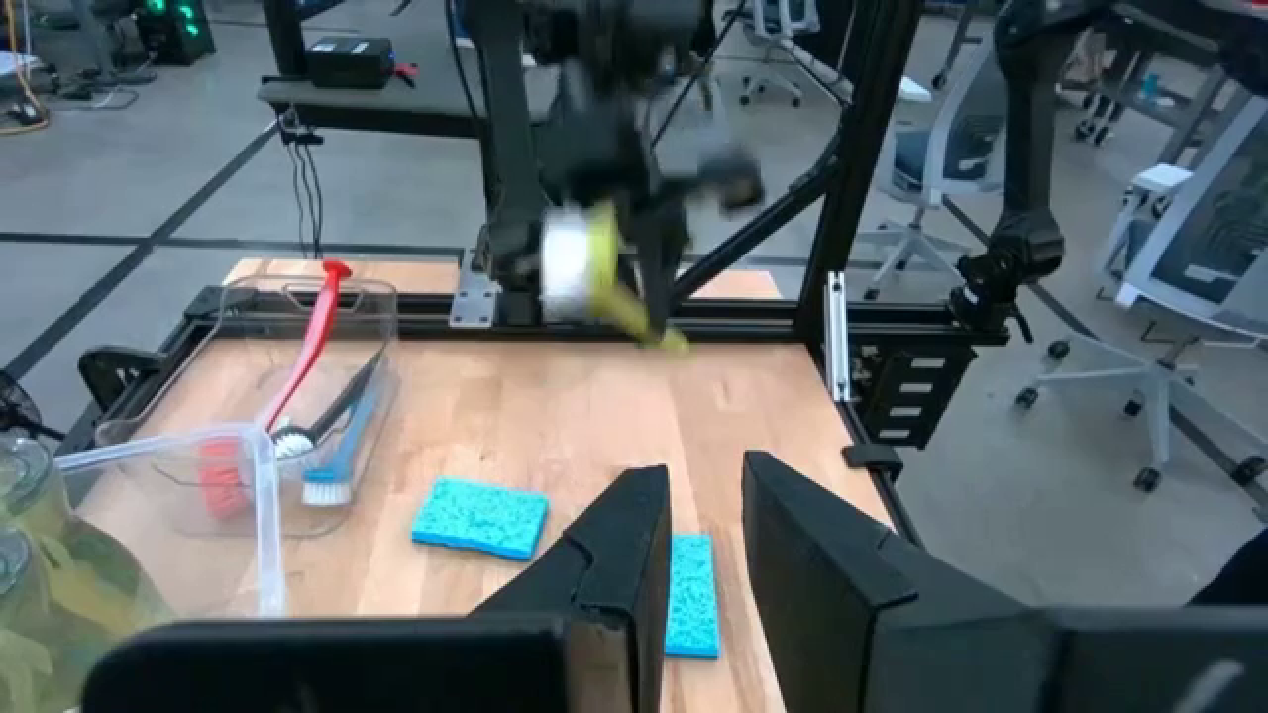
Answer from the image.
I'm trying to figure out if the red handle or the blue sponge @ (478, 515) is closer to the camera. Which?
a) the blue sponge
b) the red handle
a)
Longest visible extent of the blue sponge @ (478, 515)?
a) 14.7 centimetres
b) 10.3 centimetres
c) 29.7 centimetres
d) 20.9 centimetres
b)
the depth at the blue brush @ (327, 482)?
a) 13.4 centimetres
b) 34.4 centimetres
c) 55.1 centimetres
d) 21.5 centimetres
c)
